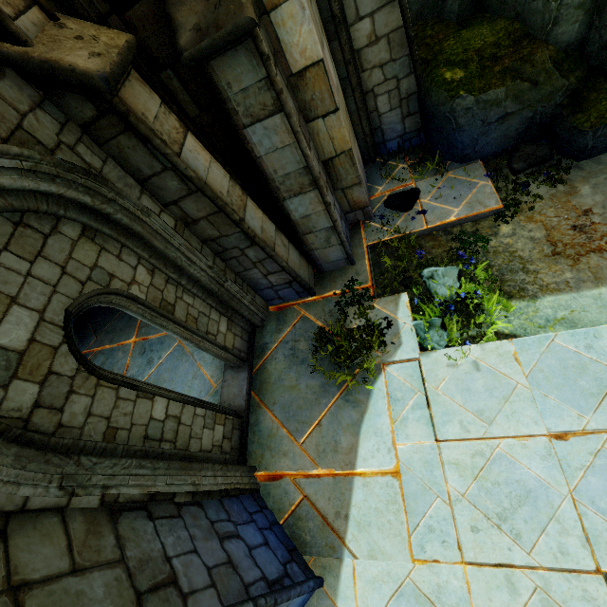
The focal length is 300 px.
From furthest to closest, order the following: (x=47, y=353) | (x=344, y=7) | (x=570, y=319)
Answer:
1. (x=344, y=7)
2. (x=570, y=319)
3. (x=47, y=353)

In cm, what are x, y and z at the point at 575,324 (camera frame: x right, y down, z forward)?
(348, 27, 389)

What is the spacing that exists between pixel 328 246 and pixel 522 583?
15.1 feet

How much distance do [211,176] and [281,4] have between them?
75.0 inches

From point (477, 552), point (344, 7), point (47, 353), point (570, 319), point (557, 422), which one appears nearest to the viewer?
point (47, 353)

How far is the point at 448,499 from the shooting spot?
3443 mm

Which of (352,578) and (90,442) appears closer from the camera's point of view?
(90,442)

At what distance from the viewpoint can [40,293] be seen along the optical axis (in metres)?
2.56

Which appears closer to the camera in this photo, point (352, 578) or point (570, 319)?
point (352, 578)

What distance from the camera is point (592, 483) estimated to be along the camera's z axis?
309 cm

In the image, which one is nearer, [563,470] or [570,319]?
[563,470]

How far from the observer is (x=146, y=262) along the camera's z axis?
144 inches

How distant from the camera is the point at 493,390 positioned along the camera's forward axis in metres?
3.73

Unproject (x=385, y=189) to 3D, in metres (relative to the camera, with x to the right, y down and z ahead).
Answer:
(1.63, -2.28, 6.05)

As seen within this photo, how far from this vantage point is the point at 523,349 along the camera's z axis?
3.84 meters

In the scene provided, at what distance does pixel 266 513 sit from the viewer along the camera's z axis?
3.96 metres

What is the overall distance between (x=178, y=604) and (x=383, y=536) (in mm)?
2330

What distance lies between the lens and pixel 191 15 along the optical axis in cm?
285

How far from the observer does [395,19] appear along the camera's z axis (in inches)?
182

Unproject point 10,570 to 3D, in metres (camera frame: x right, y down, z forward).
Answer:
(-1.59, 1.45, 1.65)

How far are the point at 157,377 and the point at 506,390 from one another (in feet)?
19.5

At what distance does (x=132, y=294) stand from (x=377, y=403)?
3384 millimetres

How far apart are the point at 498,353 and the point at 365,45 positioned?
16.8ft
